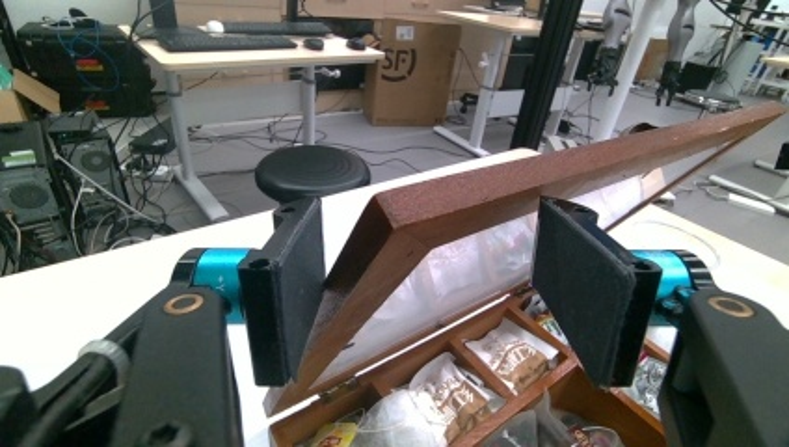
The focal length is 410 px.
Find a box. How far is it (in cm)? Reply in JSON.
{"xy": [410, 79], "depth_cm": 256.6}
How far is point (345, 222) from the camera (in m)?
0.49
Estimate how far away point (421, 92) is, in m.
2.65
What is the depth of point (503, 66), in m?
2.30
